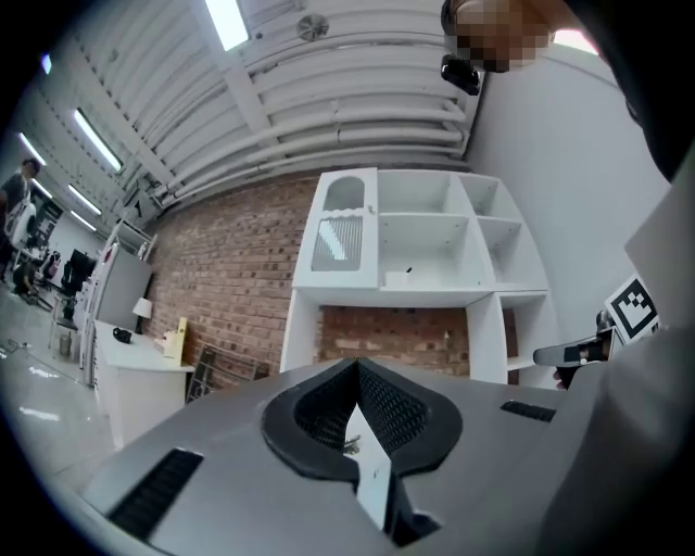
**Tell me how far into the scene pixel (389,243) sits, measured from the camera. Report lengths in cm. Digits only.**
81.0

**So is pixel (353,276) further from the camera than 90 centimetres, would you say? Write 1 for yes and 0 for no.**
0

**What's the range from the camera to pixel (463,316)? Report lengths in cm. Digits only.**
72.4

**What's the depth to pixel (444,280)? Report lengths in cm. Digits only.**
72.9

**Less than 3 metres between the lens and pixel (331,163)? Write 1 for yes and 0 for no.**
1

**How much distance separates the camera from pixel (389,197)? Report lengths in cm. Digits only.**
89.1

